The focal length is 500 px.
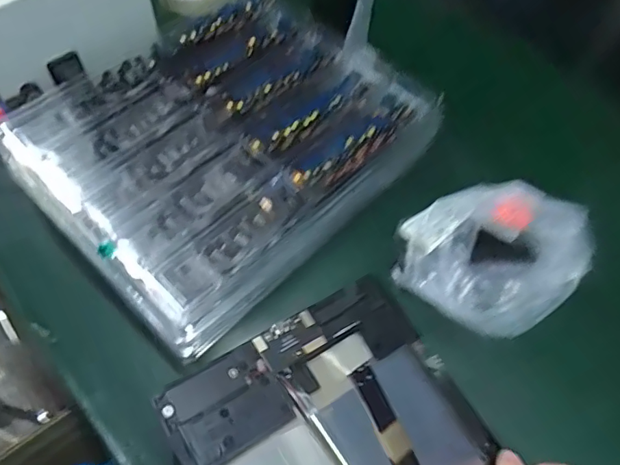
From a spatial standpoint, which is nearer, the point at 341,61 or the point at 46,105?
the point at 46,105

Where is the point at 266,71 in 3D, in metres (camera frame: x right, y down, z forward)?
(-0.038, -0.133, 0.424)

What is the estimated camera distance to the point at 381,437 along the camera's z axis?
25.7 centimetres

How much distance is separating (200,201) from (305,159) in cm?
8.5

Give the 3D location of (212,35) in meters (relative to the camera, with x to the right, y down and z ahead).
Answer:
(-0.086, -0.169, 0.435)

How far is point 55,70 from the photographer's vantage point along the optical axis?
42.8cm

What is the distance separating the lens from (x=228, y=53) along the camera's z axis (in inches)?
16.96

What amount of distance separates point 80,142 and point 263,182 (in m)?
0.146

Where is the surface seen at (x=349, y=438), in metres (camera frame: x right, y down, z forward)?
(0.019, 0.104, 0.249)

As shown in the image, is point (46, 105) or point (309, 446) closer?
point (309, 446)

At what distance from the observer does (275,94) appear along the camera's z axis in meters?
0.417

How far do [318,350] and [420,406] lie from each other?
63 millimetres

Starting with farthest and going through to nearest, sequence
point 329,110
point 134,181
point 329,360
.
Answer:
1. point 329,110
2. point 134,181
3. point 329,360

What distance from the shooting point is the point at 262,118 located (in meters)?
0.397

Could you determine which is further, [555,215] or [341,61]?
[341,61]

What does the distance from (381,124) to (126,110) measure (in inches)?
7.84

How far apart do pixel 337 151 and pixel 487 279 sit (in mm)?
141

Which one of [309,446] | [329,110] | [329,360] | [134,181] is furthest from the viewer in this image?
[329,110]

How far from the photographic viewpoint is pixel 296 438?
0.777 ft

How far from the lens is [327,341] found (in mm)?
268

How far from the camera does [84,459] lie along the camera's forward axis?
512 millimetres

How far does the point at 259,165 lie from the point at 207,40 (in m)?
0.138

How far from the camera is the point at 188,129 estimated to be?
15.14 inches
